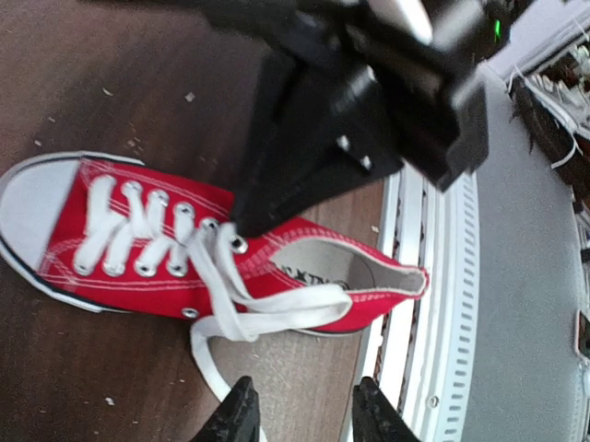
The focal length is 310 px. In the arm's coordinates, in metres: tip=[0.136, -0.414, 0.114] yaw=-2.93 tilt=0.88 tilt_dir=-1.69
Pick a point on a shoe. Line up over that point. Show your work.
Shoe: pixel (107, 232)
Spot straight below the gripper: (246, 370)
Error right in the picture: about -0.085 m
Error up in the picture: about 0.061 m
Picture right, in the arm's axes = (cos(yaw), sin(yaw)) = (cos(-2.93), sin(-2.93)) = (-0.978, -0.210)
Picture up, in the arm's axes = (-sin(yaw), cos(yaw)) = (0.210, -0.978)
Move = error right * picture right + error up * picture up = -0.085 * (-0.978, -0.210) + 0.061 * (0.210, -0.978) = (0.096, -0.042) m
Target = tip + move = (0.136, -0.414) + (0.096, -0.042) = (0.232, -0.456) m
Length of the move = sqrt(0.096^2 + (-0.042)^2) = 0.105 m
Lined up before moving (within 0.02 m)? 0.105 >= 0.02, so no
